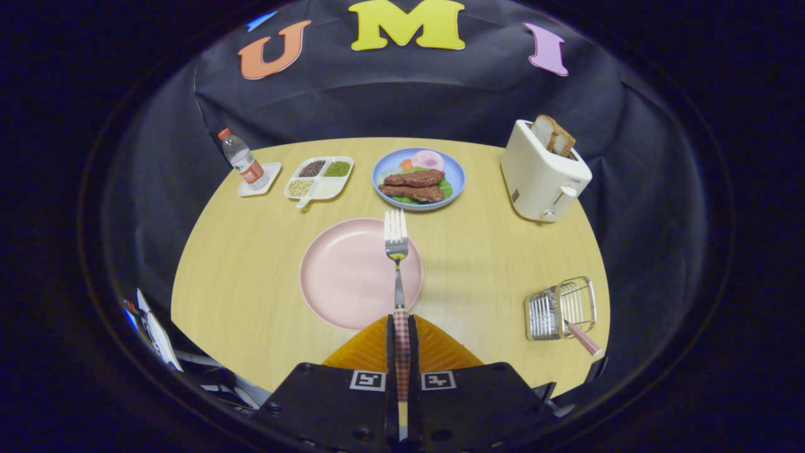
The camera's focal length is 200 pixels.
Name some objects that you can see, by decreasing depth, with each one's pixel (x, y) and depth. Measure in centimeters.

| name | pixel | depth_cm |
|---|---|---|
| white divided dish | [272, 169] | 46.7 |
| blue plate | [455, 173] | 45.7 |
| white divided dish | [322, 187] | 42.4 |
| grilled meat | [429, 177] | 41.0 |
| grilled meat | [431, 194] | 38.8 |
| pink plate | [347, 277] | 31.9 |
| white toaster | [541, 184] | 30.3 |
| bread slice | [549, 134] | 28.5 |

